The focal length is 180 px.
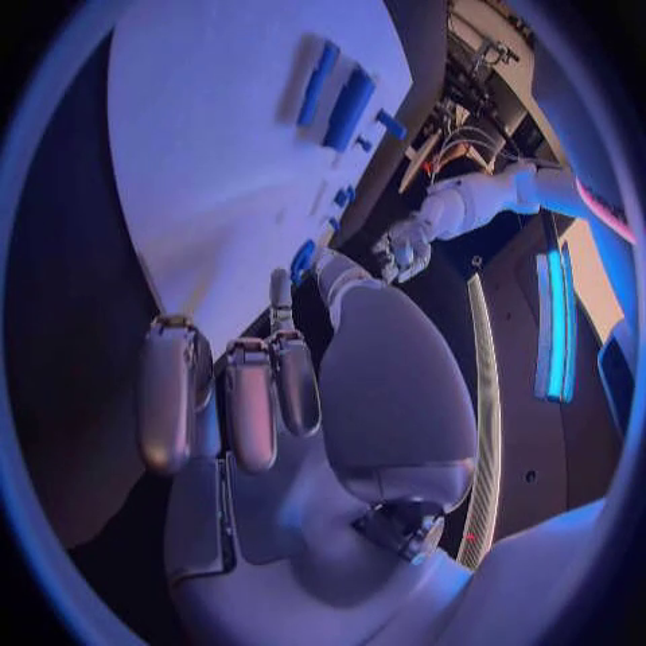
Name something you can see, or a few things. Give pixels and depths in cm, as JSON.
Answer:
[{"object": "board", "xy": [202, 162], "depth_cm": 7.5}]

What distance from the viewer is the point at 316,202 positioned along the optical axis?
0.789 feet

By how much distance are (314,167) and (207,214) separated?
12.8cm

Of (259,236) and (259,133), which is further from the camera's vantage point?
(259,236)

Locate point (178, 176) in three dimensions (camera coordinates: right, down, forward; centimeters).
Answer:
(-7.6, -6.4, 6.8)

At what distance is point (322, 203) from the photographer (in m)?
0.259

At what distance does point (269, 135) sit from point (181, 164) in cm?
6.6

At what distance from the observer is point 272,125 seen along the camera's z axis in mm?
96

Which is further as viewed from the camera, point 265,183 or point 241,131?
point 265,183

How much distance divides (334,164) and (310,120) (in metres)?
0.116

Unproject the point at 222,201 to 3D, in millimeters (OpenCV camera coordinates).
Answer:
(-68, -70, 108)

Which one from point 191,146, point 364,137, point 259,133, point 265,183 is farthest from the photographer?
point 364,137

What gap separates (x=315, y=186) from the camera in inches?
8.07

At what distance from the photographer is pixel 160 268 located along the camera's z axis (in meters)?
0.092

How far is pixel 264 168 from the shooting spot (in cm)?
12.1

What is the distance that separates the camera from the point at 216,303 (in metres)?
0.181

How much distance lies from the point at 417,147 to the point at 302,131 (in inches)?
68.46

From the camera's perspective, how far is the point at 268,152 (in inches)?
4.42
